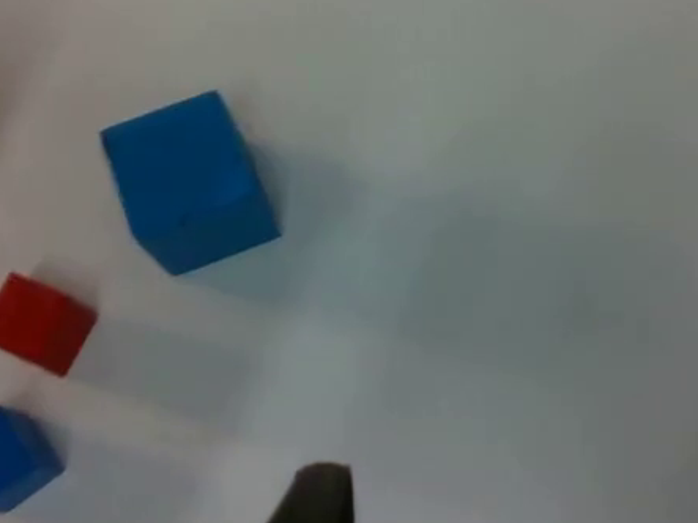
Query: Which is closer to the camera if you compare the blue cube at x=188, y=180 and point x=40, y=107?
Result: blue cube at x=188, y=180
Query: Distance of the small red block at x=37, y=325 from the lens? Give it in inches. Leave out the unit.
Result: 15.0
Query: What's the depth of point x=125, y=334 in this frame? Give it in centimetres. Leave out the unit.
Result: 40.6
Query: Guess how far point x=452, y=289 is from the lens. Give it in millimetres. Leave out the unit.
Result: 398
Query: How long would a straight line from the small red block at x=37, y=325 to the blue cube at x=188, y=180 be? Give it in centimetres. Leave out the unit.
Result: 8.2
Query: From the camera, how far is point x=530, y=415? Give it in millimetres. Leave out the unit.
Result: 378
